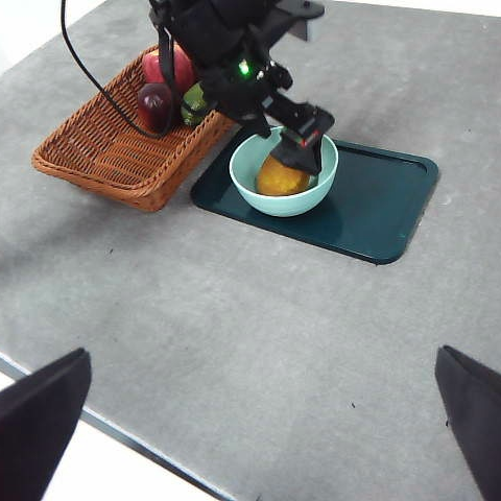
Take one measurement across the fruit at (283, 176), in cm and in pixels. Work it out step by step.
Physical size: about 3.5 cm
Edges: (274, 195), (289, 167)
Size in the image = sqrt((289 - 274)^2 + (195 - 167)^2) = 32 px
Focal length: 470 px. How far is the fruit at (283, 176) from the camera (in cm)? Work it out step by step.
Distance = focal length * physical size / size in the image = 470 * 3.5 / 32 = 51.4 cm
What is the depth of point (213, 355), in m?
0.446
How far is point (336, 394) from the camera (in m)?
0.407
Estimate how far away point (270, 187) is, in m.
0.518
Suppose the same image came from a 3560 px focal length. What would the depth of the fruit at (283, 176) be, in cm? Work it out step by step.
Distance = focal length * physical size / size in the image = 3560 * 3.5 / 32 = 389.4 cm
